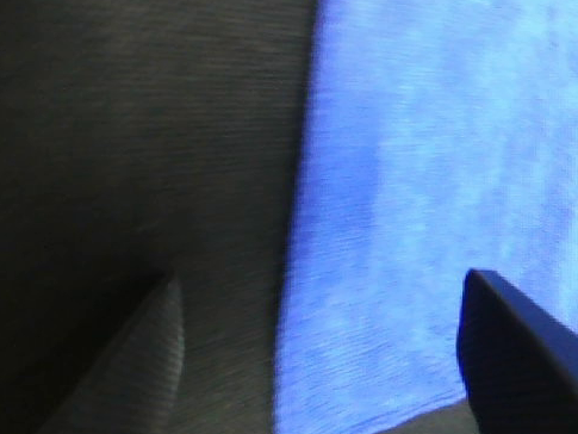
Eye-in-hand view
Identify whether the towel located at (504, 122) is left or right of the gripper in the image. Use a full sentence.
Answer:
Measured against the claw, the towel located at (504, 122) lies right.
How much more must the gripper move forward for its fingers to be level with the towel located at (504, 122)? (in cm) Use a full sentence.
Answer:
To be level with the towel located at (504, 122), the gripper must still advance 8 cm.
